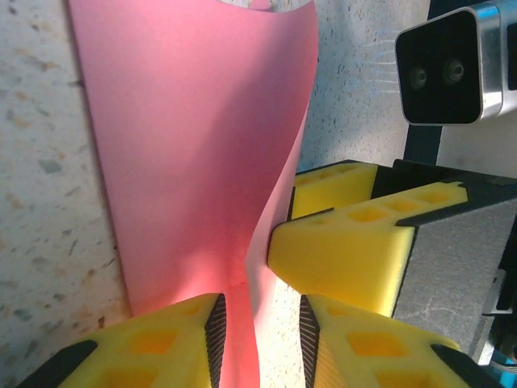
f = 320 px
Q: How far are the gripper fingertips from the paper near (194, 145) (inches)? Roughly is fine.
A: approximately 2 in
